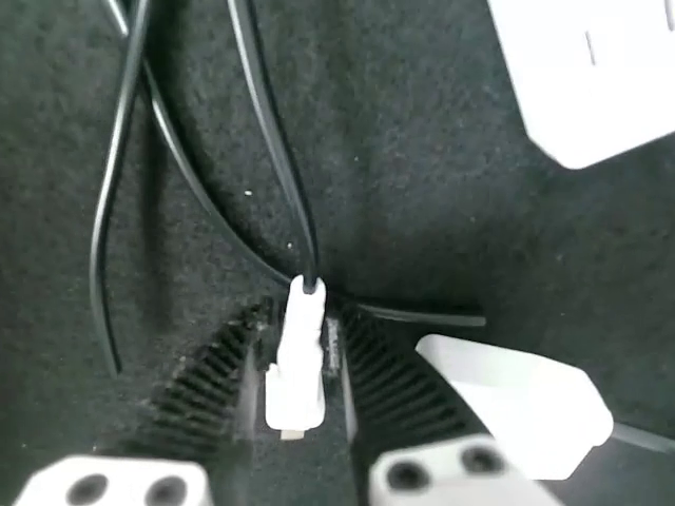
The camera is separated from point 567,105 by 8.1 cm.
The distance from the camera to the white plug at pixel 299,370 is 12.0 cm.
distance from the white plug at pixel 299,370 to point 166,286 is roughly 4.1 cm
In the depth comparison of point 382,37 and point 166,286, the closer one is point 382,37.
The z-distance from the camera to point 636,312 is 12.1 cm.
